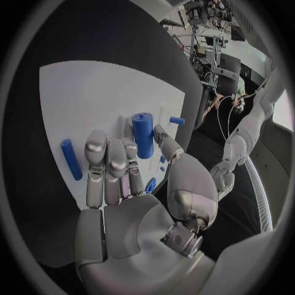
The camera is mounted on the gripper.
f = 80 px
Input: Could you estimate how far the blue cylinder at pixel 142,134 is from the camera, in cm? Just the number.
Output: 12.9
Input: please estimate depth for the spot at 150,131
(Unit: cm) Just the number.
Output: 13.1
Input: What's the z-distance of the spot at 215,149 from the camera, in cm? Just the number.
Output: 199.9
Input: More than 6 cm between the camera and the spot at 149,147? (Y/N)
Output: Y
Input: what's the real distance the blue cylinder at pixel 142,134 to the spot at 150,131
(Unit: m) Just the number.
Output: 0.013
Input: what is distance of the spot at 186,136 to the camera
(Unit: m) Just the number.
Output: 0.519
